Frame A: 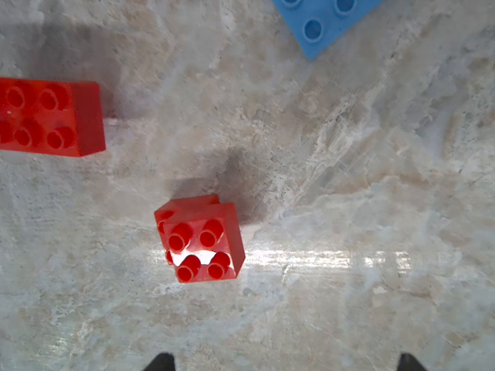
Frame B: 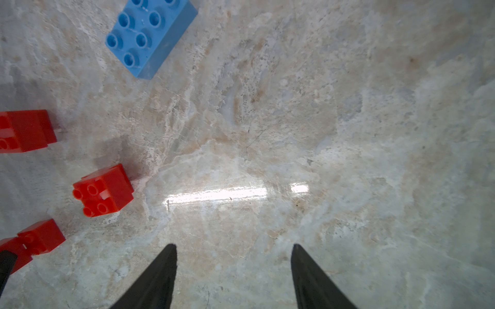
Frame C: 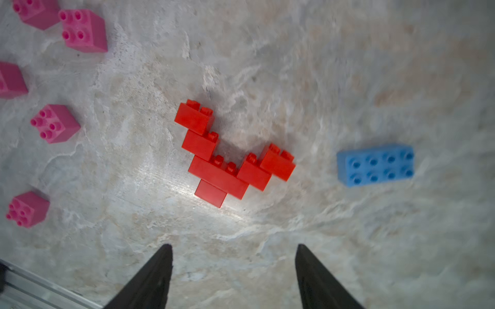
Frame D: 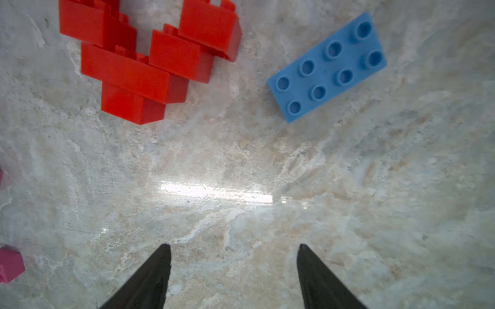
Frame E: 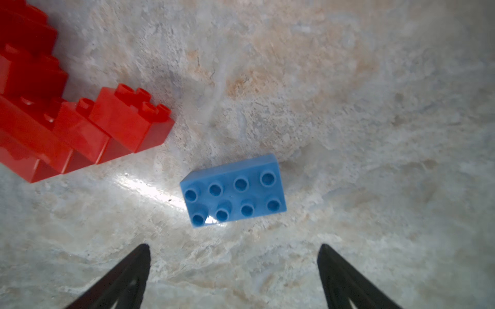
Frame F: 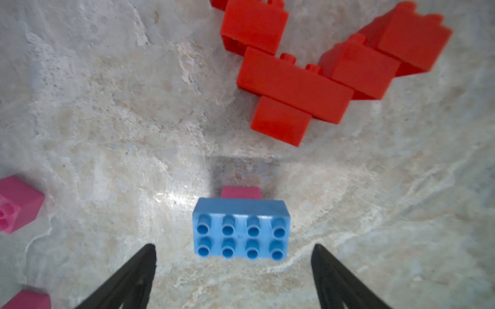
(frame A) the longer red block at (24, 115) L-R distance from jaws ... left: 4.9 inches
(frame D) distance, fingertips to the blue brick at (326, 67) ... 4.6 inches
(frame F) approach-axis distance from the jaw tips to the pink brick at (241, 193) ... 2.0 inches
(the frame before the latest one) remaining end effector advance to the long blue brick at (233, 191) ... 1.0 inches
